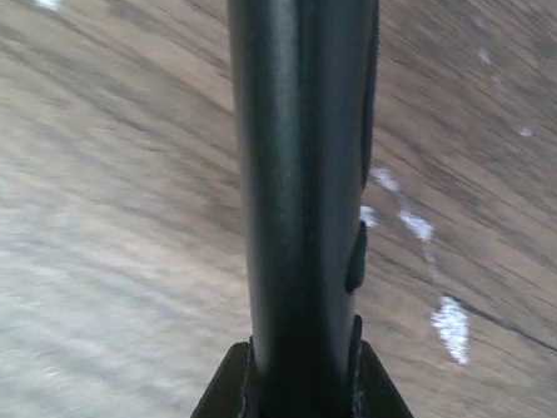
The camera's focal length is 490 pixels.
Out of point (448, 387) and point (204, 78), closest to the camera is point (204, 78).
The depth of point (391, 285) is 0.14 m.
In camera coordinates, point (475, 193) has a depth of 0.14 m.
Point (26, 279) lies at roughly 0.13 m from the camera.
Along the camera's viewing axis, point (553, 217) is 0.14 m out.
